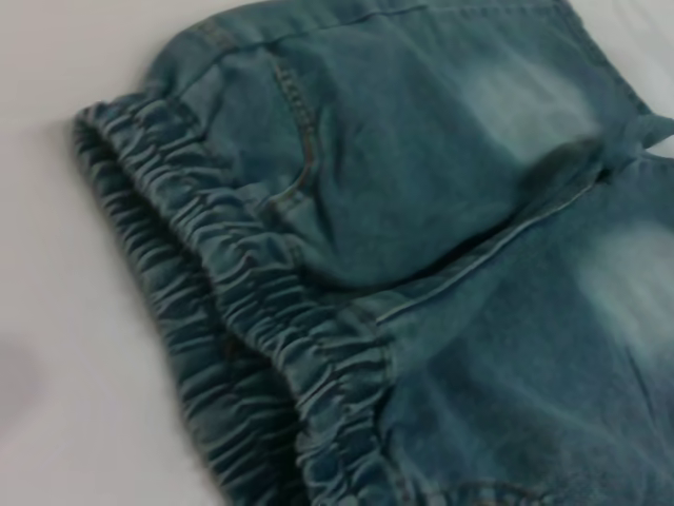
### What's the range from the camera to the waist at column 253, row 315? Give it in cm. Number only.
24.7

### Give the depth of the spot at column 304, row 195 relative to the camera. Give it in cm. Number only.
31.0

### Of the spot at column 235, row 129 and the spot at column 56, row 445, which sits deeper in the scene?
spot at column 235, row 129

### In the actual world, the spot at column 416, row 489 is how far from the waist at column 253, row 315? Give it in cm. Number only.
9.2

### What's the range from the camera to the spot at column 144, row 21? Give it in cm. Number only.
31.9

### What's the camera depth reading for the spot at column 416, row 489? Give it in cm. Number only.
24.9

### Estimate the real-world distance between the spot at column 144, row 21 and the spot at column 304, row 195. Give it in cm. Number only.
11.7

